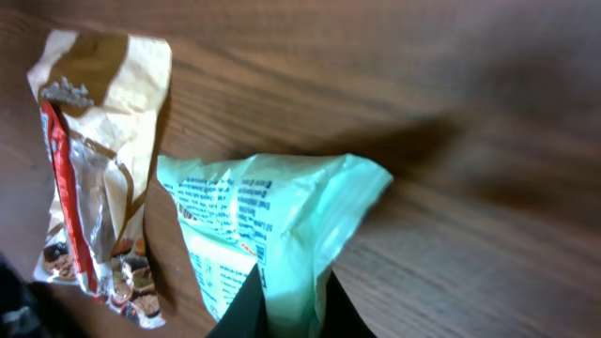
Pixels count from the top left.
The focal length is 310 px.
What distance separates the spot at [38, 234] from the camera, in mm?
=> 402
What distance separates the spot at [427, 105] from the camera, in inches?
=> 4.4
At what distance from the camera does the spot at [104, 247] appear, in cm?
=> 22.1
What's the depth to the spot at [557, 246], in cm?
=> 9.8
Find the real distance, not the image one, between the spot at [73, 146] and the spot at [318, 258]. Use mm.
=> 202
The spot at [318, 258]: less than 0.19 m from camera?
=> yes
